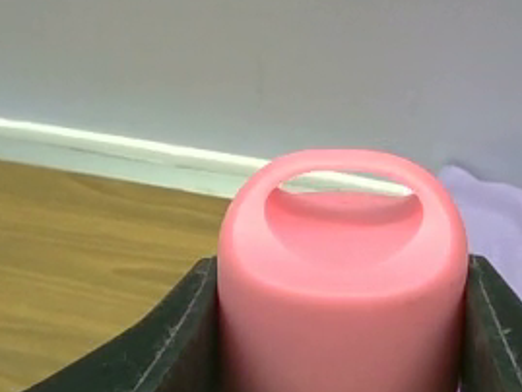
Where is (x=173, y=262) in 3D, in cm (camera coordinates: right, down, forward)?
(-4.9, 3.9, 46.1)

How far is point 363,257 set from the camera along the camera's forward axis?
0.384 feet

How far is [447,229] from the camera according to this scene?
0.121 meters

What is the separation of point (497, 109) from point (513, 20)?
0.061 meters

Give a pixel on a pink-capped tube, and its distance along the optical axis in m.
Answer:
(344, 291), 0.112 m

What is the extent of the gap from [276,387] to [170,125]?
42.2cm

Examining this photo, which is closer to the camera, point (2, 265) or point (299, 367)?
point (299, 367)

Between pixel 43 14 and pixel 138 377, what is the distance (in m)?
0.443

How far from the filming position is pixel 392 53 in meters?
0.426

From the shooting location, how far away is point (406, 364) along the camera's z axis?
115mm

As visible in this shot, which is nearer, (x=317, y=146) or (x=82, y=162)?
(x=317, y=146)

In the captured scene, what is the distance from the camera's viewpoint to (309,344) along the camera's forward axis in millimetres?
114

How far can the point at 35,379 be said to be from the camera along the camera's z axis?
416mm

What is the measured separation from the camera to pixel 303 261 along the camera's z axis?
0.382 ft

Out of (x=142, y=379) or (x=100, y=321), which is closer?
(x=142, y=379)

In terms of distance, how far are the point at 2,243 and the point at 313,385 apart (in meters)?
0.407

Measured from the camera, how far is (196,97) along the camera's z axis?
50.4cm

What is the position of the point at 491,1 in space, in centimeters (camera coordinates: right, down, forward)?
(12.0, -10.1, 38.1)
